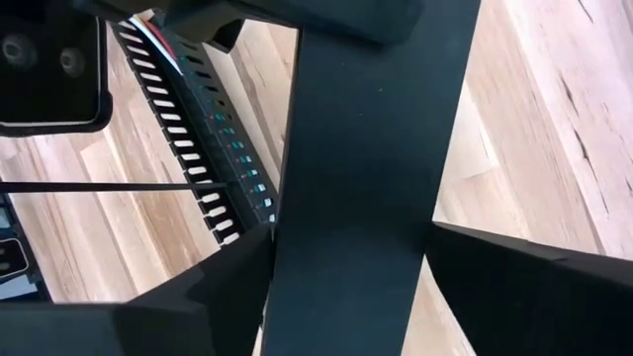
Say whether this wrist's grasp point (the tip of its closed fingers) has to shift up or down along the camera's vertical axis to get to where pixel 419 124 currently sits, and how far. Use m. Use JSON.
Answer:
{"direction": "up", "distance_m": 0.035}

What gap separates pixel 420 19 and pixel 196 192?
239 mm

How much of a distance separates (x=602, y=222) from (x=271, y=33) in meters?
0.304

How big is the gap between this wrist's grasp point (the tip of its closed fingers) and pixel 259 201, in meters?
0.189

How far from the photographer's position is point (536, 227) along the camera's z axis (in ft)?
0.807

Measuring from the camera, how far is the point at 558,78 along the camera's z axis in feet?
0.757

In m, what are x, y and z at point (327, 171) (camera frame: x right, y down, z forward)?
(0.003, -0.002, 0.094)

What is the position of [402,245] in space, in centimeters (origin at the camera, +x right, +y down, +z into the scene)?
(2.7, 2.1, 10.2)

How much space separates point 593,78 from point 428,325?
22.9cm

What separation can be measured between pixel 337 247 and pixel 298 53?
58 millimetres

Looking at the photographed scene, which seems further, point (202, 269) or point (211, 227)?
point (211, 227)

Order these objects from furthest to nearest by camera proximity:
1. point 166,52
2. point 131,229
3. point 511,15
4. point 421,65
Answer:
point 131,229 > point 166,52 > point 511,15 > point 421,65

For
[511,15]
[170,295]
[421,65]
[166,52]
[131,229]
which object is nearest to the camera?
[170,295]

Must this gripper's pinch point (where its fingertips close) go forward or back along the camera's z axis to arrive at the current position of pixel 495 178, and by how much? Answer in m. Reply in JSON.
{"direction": "forward", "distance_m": 0.141}

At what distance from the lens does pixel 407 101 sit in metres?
0.093

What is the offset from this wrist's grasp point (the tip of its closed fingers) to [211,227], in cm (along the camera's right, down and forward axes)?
(-10.3, 2.3, 16.8)

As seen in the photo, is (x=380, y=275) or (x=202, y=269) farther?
(x=380, y=275)

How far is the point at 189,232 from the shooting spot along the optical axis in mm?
339

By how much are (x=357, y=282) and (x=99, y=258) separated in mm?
395

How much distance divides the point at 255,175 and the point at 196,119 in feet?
0.275

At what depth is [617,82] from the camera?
22.1 cm

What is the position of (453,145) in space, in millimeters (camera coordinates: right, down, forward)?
(109, -27, 256)

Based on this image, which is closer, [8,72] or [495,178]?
[8,72]

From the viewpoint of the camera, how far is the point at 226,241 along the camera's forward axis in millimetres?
289

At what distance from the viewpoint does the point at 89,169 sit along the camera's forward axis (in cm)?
36.7

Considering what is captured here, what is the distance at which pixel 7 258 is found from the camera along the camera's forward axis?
0.384 metres

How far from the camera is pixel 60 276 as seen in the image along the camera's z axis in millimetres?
402
